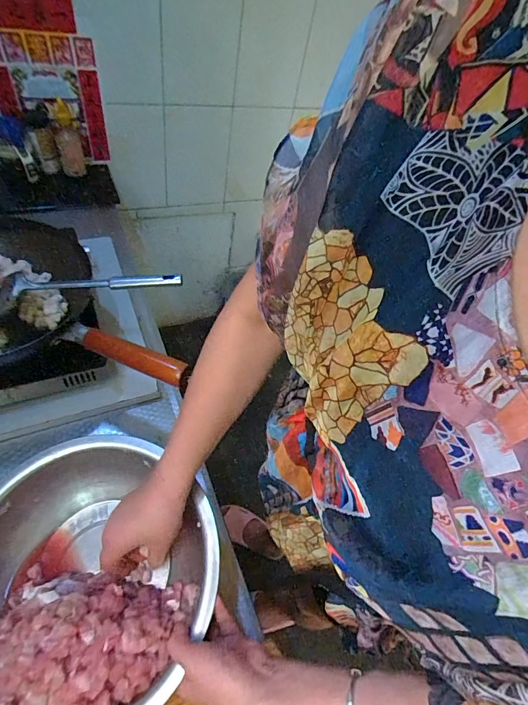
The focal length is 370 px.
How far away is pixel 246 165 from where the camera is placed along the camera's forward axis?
1.362m

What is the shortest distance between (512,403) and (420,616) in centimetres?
12.9

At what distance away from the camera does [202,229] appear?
1379 mm

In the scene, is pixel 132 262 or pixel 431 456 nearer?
pixel 431 456

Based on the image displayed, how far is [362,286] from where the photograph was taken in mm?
211

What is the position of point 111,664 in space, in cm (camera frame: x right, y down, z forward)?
(-14.7, 30.1, 36.2)

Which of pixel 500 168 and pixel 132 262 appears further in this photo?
pixel 132 262

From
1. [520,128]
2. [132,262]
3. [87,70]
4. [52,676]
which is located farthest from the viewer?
[132,262]

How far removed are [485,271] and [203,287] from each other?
150.9 centimetres

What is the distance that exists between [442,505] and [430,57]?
0.205 m

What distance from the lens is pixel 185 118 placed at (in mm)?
1106

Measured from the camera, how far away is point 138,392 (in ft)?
2.079

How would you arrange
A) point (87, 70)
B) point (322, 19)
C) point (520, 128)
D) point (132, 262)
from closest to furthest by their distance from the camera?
point (520, 128), point (87, 70), point (322, 19), point (132, 262)

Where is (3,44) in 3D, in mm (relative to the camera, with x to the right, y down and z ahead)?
(-539, -636, 774)

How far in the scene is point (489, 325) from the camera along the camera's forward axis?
169 mm

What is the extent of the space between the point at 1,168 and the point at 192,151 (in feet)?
1.763

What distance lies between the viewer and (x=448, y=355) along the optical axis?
182 millimetres

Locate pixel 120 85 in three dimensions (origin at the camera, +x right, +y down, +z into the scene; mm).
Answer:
(-368, -683, 959)

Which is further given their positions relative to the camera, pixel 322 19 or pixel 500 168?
pixel 322 19

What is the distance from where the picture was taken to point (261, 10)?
1015mm

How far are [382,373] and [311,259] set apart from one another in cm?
8.3

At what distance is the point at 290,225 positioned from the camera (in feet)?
0.878

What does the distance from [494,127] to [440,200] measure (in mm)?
33
